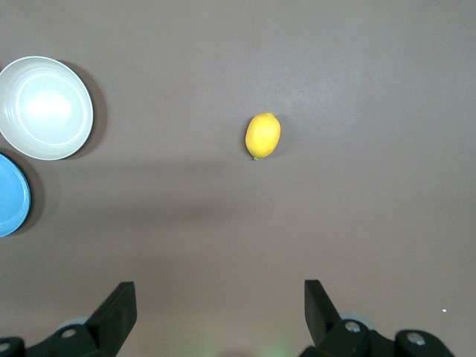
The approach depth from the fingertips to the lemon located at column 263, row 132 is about 381mm.
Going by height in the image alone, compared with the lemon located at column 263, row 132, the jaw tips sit lower.
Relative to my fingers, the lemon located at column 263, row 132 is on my right.
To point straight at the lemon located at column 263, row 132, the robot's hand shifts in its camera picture up.
